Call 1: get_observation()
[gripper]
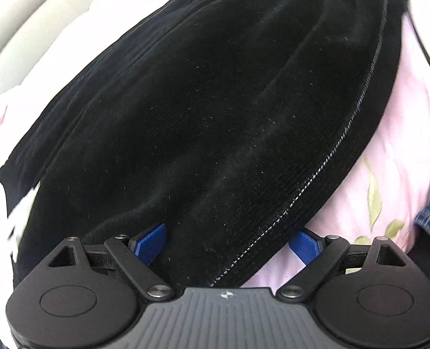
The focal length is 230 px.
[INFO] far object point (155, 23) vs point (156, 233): Point (155, 23)
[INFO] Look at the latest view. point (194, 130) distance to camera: 16 cm
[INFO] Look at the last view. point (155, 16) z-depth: 31 cm
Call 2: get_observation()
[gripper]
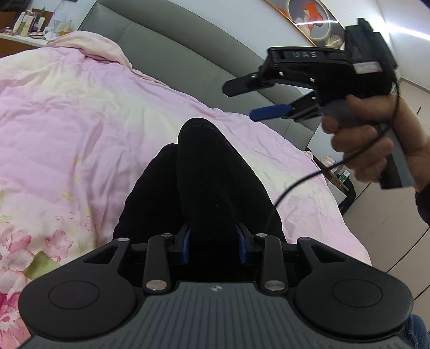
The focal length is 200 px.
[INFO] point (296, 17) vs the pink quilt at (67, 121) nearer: The pink quilt at (67, 121)
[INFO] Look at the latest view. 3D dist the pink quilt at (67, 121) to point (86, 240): 25 cm
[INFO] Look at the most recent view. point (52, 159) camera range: 21 cm
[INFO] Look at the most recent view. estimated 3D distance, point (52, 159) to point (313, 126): 165 cm
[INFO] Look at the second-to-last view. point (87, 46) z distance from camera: 39 cm
